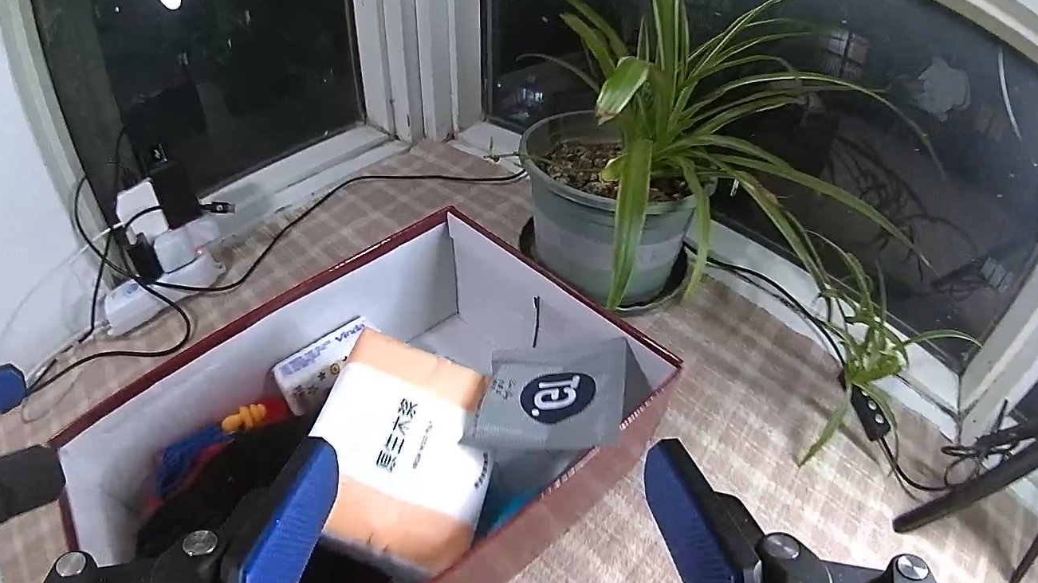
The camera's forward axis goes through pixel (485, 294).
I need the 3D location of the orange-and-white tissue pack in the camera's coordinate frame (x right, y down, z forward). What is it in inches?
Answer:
[-1.7, 1.9, 8.9]
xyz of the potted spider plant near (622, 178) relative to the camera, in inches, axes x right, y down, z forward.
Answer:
[2.9, -2.9, 10.1]
